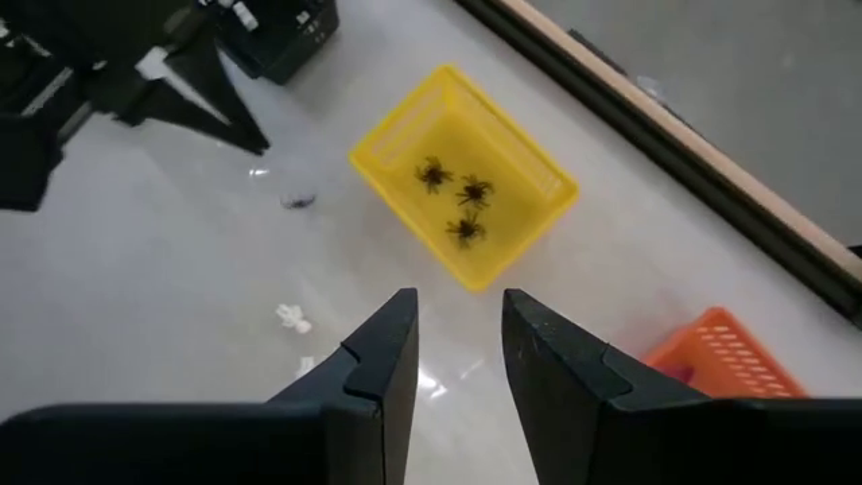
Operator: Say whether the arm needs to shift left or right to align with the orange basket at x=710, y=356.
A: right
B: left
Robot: A: right
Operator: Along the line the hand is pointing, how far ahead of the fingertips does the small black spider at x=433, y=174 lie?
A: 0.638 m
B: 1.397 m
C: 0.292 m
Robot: C: 0.292 m
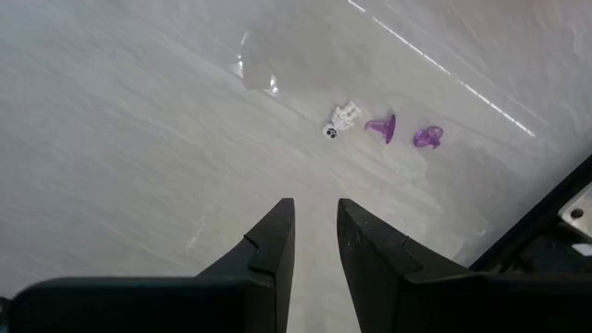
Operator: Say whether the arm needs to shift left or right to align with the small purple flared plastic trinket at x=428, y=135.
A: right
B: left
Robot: A: right
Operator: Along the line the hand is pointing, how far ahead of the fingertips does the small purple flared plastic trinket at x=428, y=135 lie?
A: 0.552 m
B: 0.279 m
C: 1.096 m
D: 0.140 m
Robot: D: 0.140 m
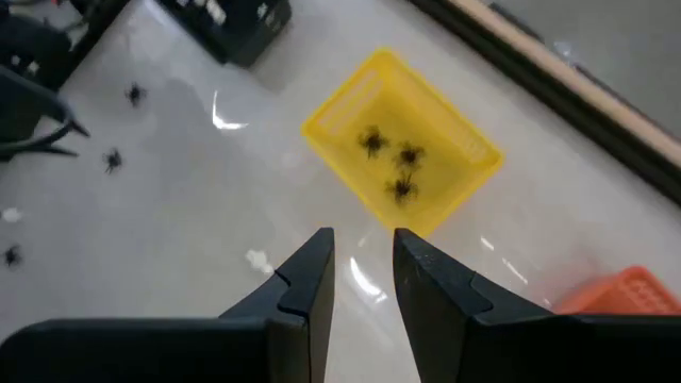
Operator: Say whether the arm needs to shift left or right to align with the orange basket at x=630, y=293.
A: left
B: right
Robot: B: right
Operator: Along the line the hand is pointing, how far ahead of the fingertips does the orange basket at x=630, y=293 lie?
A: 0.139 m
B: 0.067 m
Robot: A: 0.139 m
